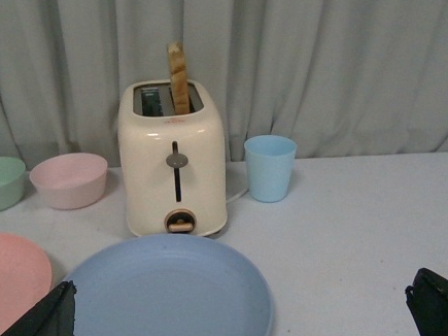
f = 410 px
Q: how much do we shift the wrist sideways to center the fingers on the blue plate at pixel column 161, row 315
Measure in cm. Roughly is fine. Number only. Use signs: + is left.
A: 4
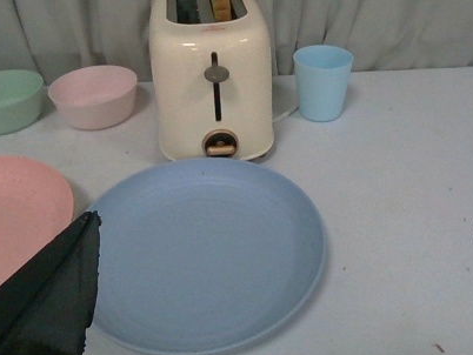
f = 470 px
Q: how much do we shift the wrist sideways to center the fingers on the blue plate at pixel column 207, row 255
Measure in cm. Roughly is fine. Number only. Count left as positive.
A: 3
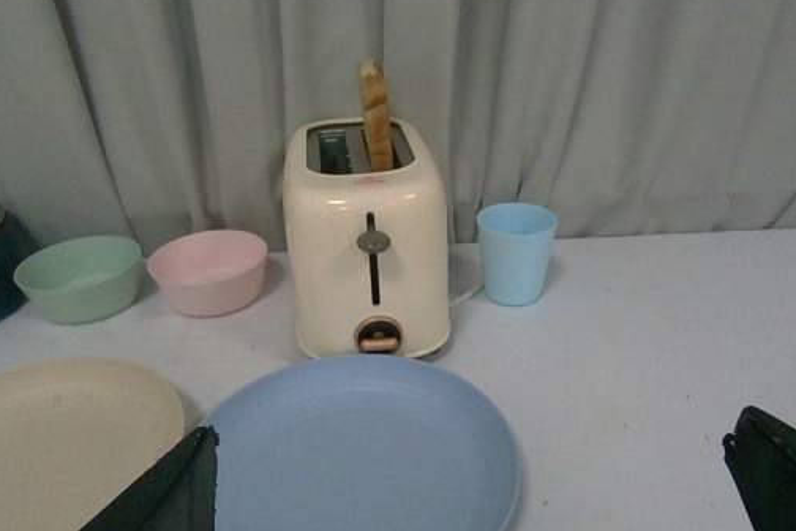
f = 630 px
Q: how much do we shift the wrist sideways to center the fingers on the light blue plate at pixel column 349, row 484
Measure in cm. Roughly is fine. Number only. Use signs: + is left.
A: 4
